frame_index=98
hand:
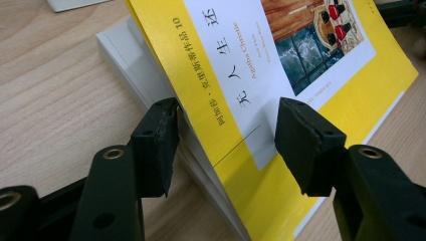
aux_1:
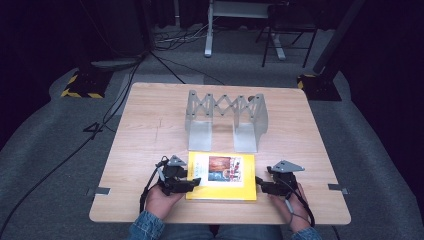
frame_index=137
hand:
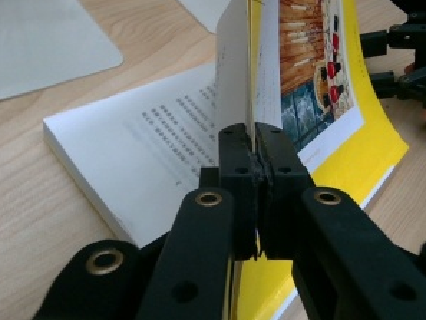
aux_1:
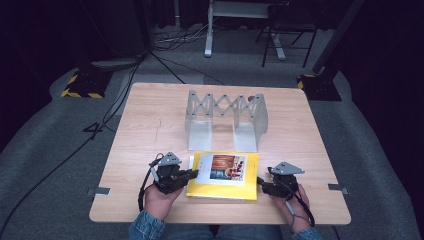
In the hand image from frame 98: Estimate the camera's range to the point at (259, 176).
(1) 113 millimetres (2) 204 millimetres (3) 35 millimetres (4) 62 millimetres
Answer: (1) 113 millimetres
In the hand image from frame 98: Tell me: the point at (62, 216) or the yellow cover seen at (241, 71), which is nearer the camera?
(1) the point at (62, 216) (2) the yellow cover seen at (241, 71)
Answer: (1) the point at (62, 216)
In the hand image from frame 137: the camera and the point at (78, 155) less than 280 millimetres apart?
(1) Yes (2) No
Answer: (1) Yes
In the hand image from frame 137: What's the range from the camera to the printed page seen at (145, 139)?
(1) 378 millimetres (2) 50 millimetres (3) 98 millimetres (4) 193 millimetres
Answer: (4) 193 millimetres
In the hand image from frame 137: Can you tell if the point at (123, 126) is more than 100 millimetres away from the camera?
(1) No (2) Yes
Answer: (2) Yes
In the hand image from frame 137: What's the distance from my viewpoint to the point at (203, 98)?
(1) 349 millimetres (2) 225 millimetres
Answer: (2) 225 millimetres
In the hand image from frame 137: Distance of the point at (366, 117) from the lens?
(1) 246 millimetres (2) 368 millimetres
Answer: (1) 246 millimetres
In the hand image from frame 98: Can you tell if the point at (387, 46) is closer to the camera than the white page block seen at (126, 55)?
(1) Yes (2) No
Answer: (2) No
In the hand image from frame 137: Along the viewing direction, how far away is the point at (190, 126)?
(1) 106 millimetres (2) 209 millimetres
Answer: (2) 209 millimetres
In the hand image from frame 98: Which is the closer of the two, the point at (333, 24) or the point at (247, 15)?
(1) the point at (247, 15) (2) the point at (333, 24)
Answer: (1) the point at (247, 15)
